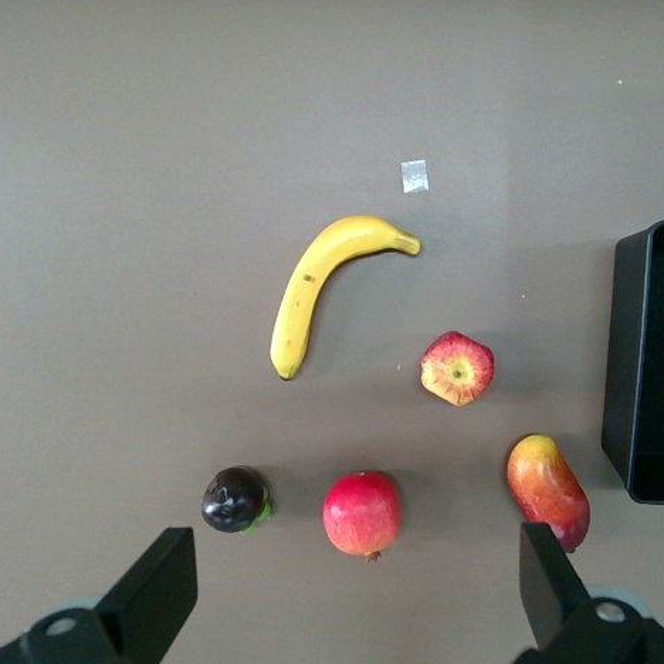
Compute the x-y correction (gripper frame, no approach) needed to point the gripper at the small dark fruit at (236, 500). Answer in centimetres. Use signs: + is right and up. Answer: -14.6, -13.5
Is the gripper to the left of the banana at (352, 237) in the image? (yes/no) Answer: no
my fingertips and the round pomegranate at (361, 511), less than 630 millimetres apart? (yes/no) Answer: yes
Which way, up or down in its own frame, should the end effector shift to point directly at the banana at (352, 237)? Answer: up
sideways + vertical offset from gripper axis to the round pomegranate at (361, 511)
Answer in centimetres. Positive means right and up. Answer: -2.3, -13.9
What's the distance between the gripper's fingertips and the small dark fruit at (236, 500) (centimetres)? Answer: 40.9
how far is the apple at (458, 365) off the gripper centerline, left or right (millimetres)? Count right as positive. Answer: 67
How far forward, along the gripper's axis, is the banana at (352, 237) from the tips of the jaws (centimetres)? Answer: 36.4
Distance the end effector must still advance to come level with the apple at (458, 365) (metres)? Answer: 0.338
